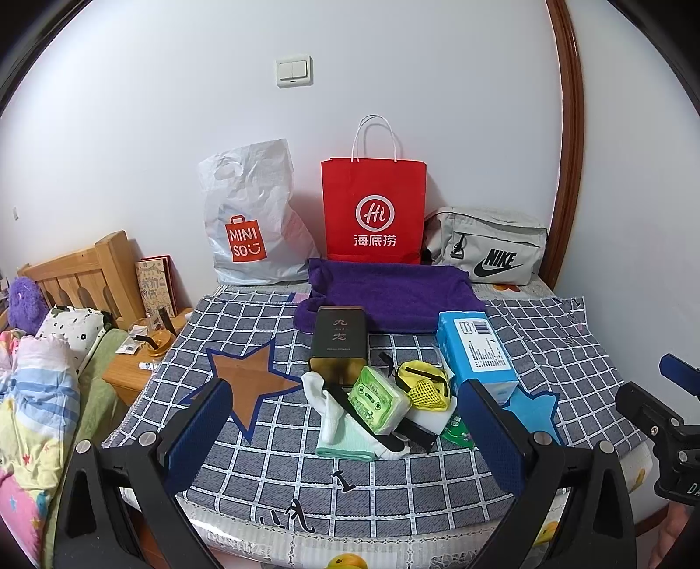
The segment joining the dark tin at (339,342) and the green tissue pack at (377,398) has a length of 10.5 cm.
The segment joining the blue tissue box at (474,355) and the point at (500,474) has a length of 31.5 cm.
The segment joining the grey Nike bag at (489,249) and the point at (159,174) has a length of 96.7 cm.
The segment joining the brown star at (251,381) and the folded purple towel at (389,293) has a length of 34.1 cm.
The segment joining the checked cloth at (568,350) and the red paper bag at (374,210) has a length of 52.1 cm.
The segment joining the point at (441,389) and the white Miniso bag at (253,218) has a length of 45.3 cm.
